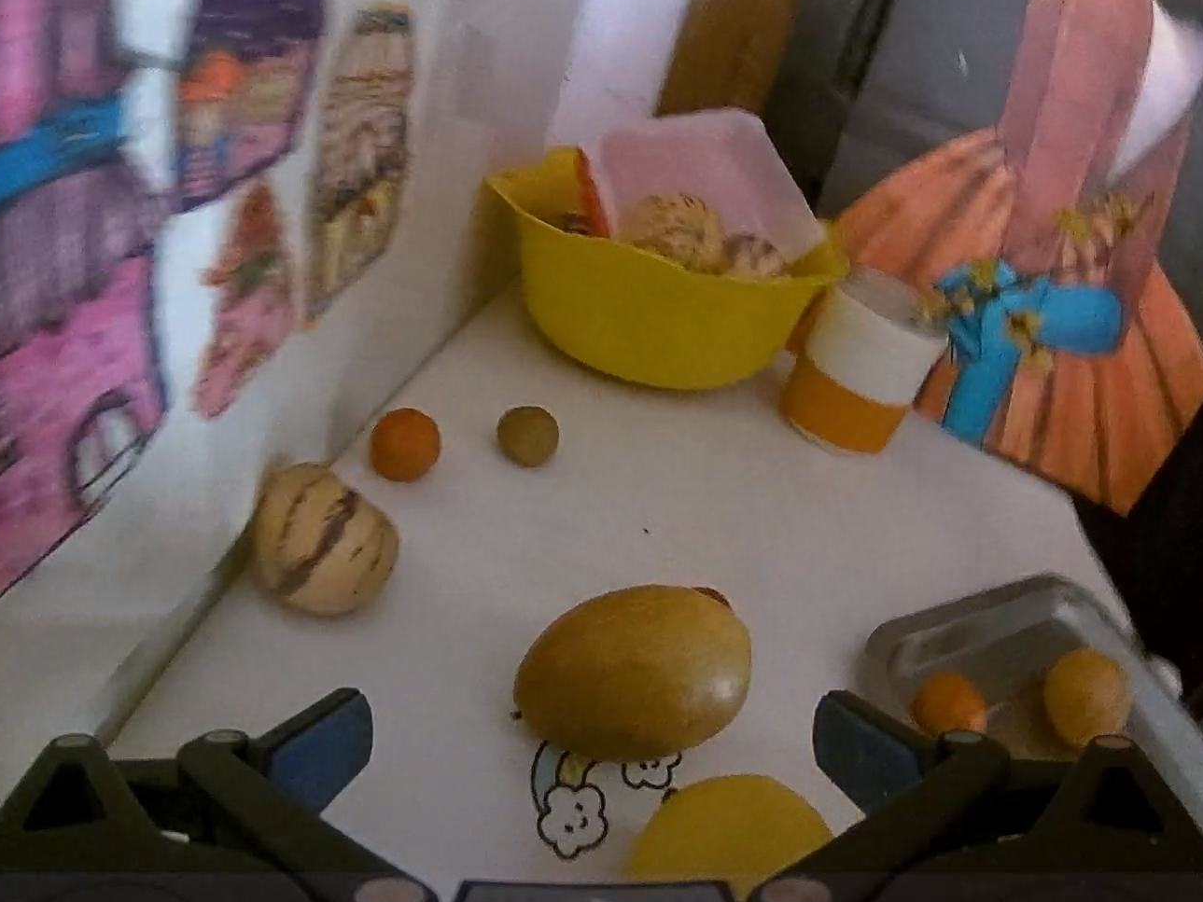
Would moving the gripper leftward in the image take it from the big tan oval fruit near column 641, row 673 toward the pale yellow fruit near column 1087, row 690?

no

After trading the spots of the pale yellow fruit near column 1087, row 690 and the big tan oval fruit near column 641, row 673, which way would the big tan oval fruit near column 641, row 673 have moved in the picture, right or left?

right

